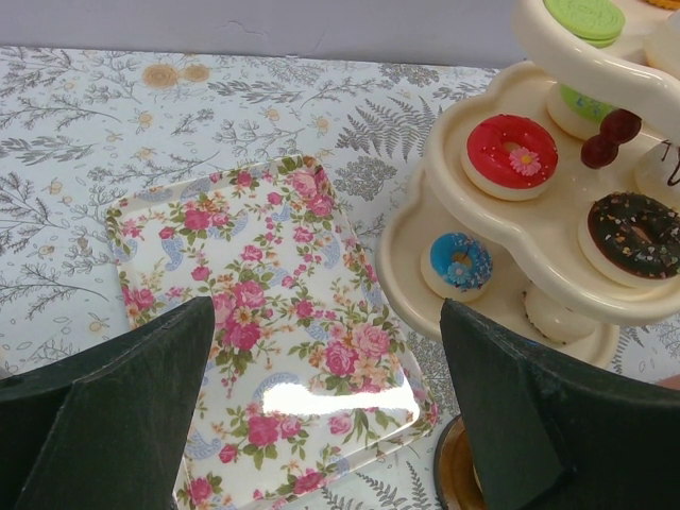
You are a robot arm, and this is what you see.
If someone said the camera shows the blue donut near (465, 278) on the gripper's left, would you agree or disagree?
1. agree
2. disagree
2.
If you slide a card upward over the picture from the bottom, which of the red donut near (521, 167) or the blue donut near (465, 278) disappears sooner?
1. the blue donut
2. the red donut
1.
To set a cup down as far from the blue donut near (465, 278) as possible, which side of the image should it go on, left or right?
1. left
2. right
1.
